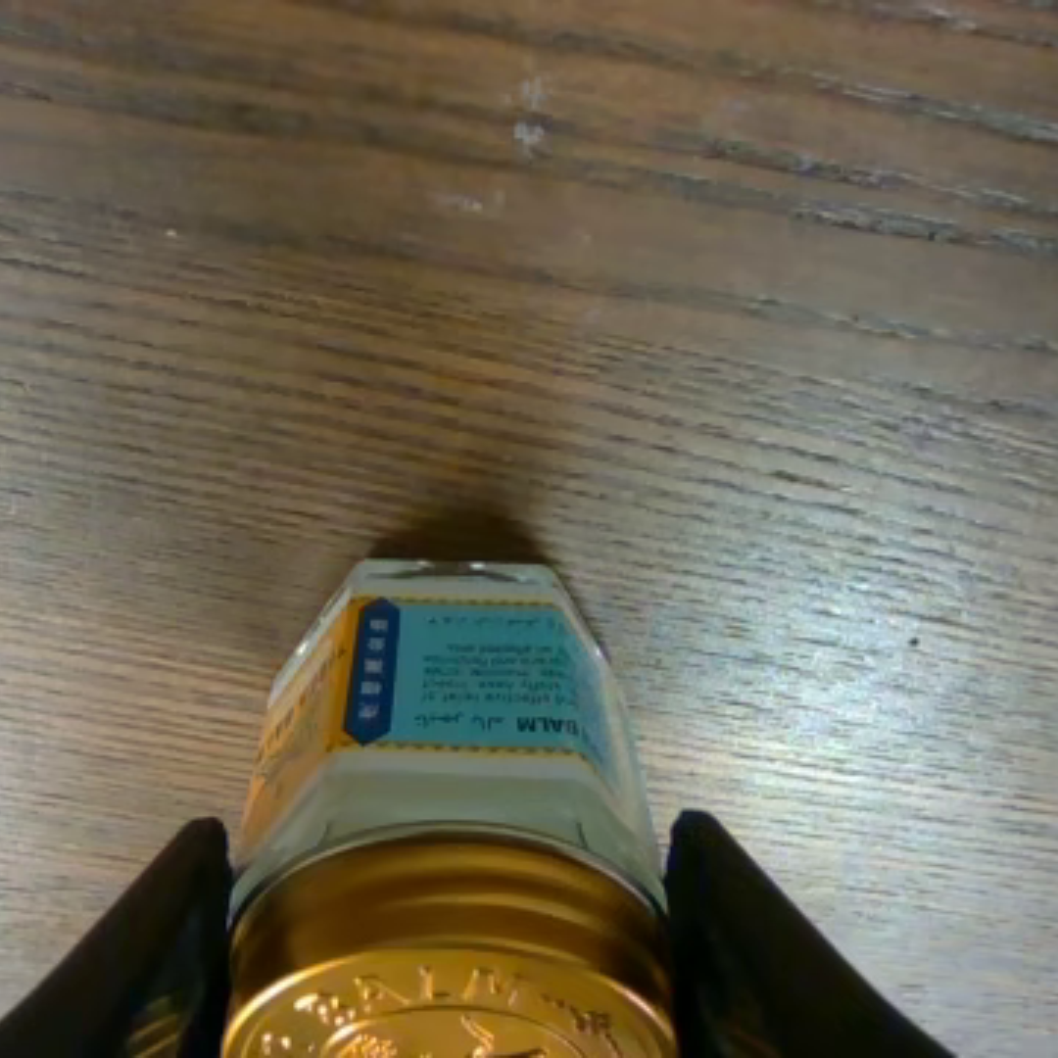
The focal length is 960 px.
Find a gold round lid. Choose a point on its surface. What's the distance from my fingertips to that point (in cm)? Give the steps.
Where the fingertips would meet: at (451, 869), depth ≈ 9.5 cm
Gold round lid: at (442, 944), depth ≈ 7.1 cm
Ahead = object depth - fingertip depth = 7.1 - 9.5 = -2.4 cm
Right of the fingertips ≈ 0.0 cm
Down from the fingertips ≈ -0.3 cm
Straight-line distance = √(ahead² + right² + down²) = √((-2.4)² + 0.0² + (-0.3)²) = 2.4 cm
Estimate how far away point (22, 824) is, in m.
0.139
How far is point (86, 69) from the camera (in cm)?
8.4
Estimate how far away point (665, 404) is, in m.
0.102
